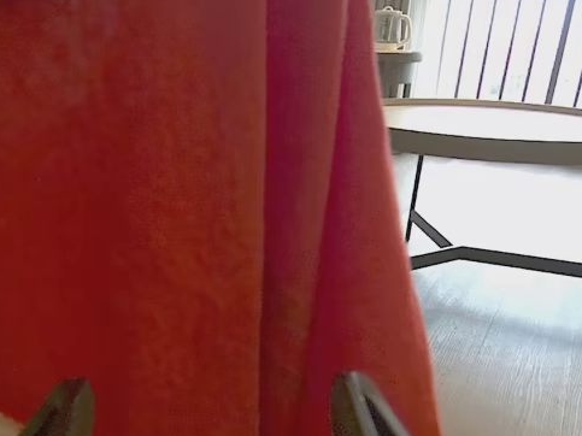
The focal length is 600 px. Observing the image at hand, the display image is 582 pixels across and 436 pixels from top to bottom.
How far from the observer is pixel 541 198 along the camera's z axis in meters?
2.527

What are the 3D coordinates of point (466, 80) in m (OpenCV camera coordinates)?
(0.941, -0.735, 3.513)

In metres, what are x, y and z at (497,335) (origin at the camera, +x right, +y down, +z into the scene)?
(0.467, 0.271, 1.412)

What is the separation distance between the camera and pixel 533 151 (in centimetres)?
117.4

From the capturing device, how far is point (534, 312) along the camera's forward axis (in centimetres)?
154.0

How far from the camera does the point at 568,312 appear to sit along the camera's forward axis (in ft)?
5.087

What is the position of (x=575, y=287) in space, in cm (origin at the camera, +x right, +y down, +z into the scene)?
(76.0, 19.3, 170.6)

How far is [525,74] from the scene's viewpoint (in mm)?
3410

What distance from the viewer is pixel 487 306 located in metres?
1.554

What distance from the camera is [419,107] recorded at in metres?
1.605

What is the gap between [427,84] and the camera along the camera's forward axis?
360.3 cm

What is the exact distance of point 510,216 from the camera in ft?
7.462
